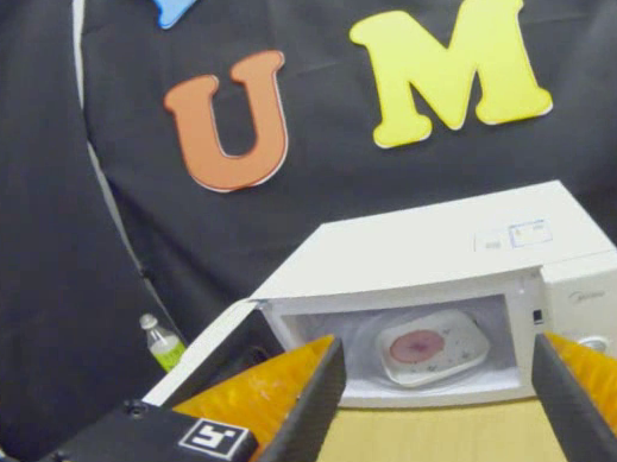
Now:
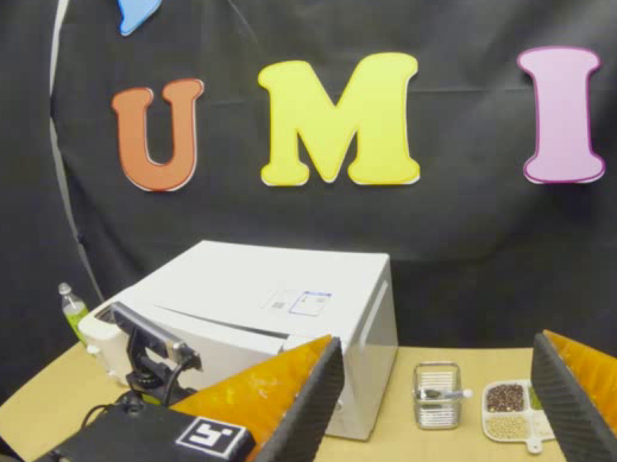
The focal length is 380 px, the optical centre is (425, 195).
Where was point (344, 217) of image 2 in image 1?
[475, 166]
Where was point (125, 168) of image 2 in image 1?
[193, 171]
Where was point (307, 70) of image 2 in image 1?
[406, 19]
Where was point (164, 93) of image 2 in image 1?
[233, 74]
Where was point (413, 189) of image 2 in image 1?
[547, 120]
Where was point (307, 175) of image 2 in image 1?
[429, 126]
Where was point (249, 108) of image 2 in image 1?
[344, 69]
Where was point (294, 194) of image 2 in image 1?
[414, 152]
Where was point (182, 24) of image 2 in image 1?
[240, 0]
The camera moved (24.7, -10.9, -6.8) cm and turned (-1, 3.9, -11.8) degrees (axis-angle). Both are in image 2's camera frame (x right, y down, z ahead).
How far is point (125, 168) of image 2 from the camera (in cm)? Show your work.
Same point in image 1: (193, 171)
Lens distortion: too large to triangulate
Depth ≈ 78.9 cm
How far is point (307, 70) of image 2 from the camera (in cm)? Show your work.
Same point in image 1: (406, 19)
Lens distortion: too large to triangulate
Depth ≈ 73.2 cm
